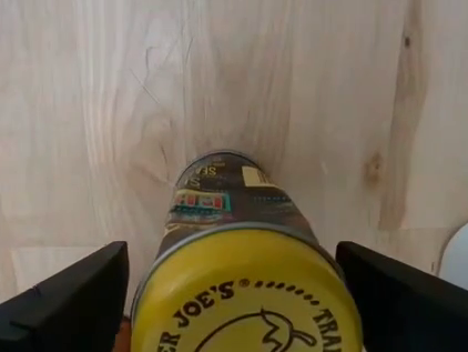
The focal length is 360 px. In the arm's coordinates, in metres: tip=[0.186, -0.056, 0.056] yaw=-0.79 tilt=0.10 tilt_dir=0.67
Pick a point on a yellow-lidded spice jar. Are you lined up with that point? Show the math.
Yellow-lidded spice jar: pixel (245, 309)
Where the gripper would land: (231, 262)
Offset right in the picture ≈ -0.001 m
Offset up in the picture ≈ 0.008 m (measured parallel to the ground, though from here the point appears below the landing spot)
Picture right, in the arm's axes = (cos(yaw), sin(yaw)) = (cos(-0.79), sin(-0.79)) = (0.704, -0.710)
Picture up, in the arm's axes = (-sin(yaw), cos(yaw)) = (0.710, 0.704)
Move = offset right × picture right + offset up × picture up = -0.001 × (0.704, -0.710) + 0.008 × (0.710, 0.704) = (0.005, 0.006) m
New position = tip + move = (0.186, -0.056) + (0.005, 0.006) = (0.191, -0.050) m
Length of the move = √(0.005² + 0.006²) = 0.008 m
Lined up (within 0.02 m)? 0.008 < 0.02, so yes
